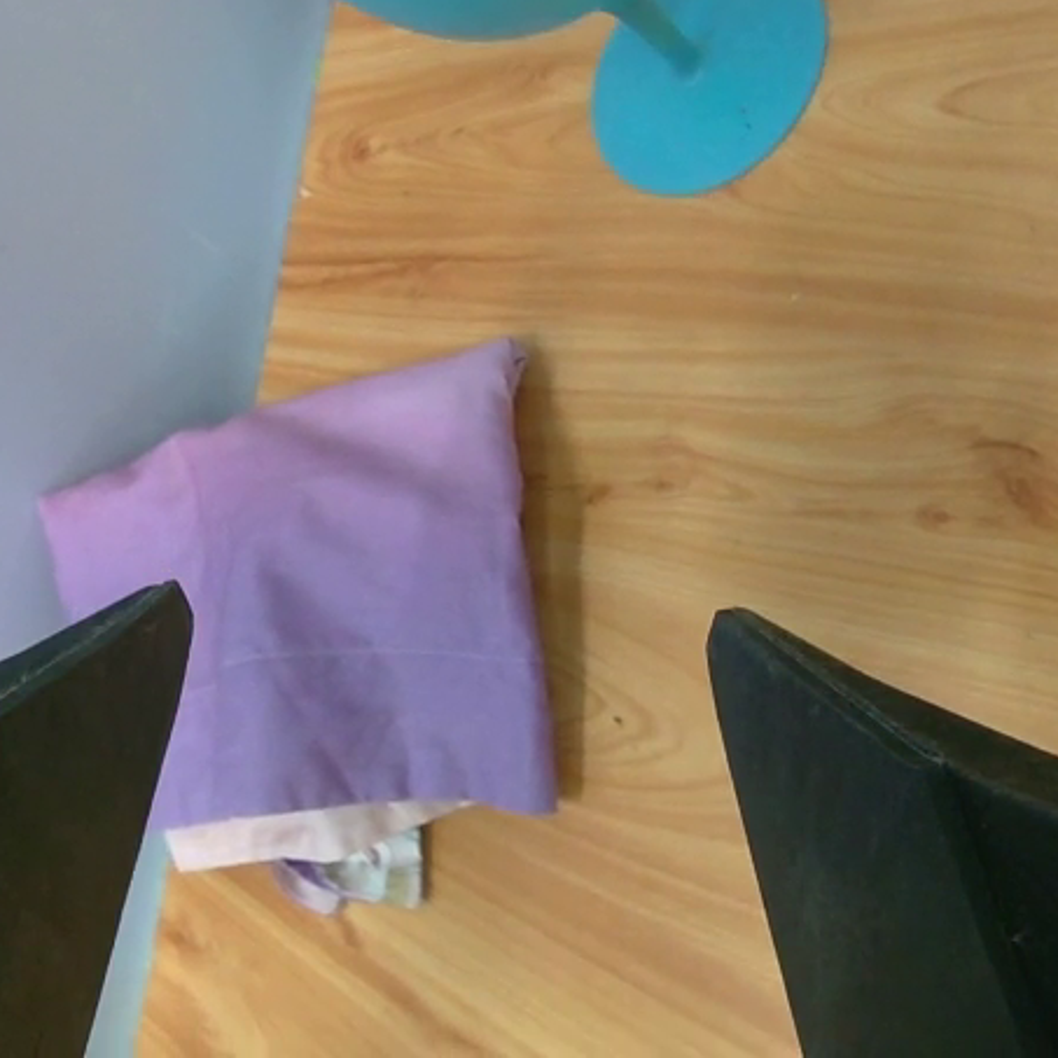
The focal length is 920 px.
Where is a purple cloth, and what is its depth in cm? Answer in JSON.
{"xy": [335, 531], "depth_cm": 29.2}
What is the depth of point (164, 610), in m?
0.141
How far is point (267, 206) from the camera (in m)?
0.454
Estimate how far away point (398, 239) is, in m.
0.351
